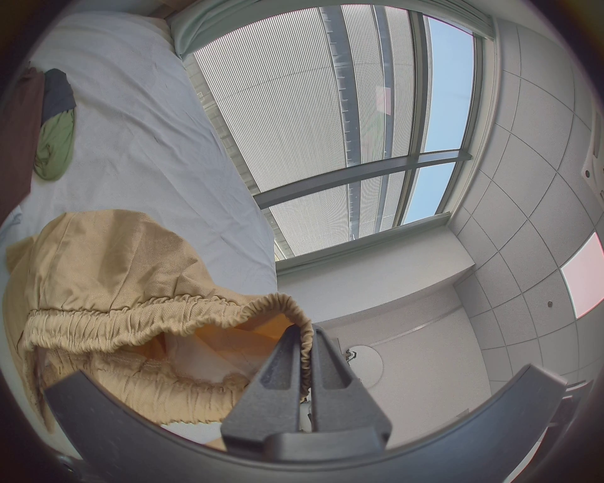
The depth at the spot at pixel 354,218 is 6.2ft.
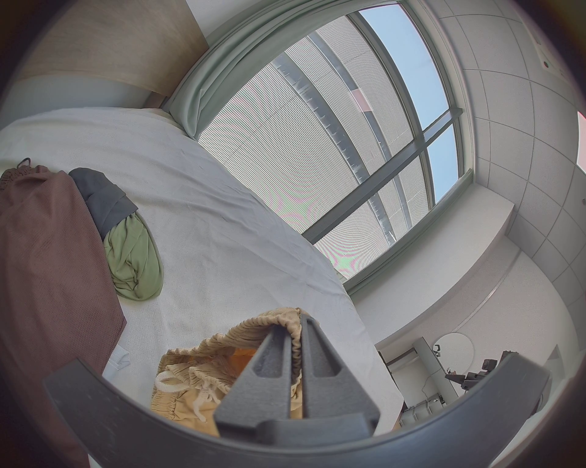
The depth at the spot at pixel 419,278 is 5.2ft.
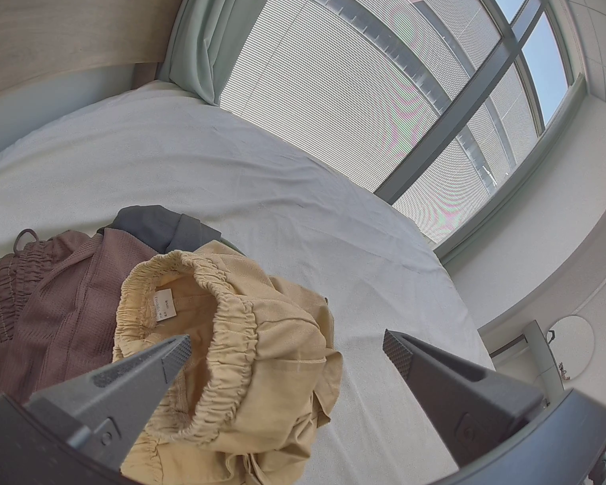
The depth at the spot at pixel 124,304 is 0.4ft.
